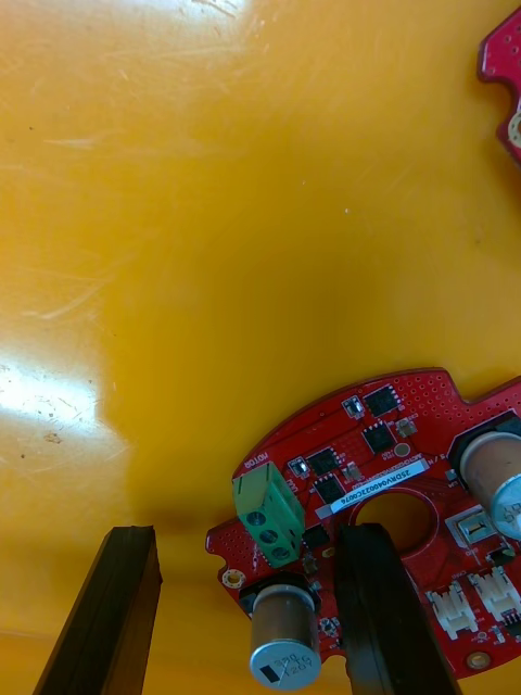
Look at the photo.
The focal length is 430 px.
Q1. Which is at less depth: the point at (333, 492) or the point at (435, 191)?
A1. Looks like the point at (435, 191).

Q2. Depth to the red circuit board @ (369, 477), please. In cm, please. Round it.
A2. 10 cm.

Q3. What's the range from the camera to the green block @ (267, 514), in cm? Round it.
A3. Maybe 9 cm.

Q4. I need the actual distance from the red circuit board @ (369, 477) to the point at (503, 22), not the on-screen one. In cm, please. Round it.
A4. approx 9 cm

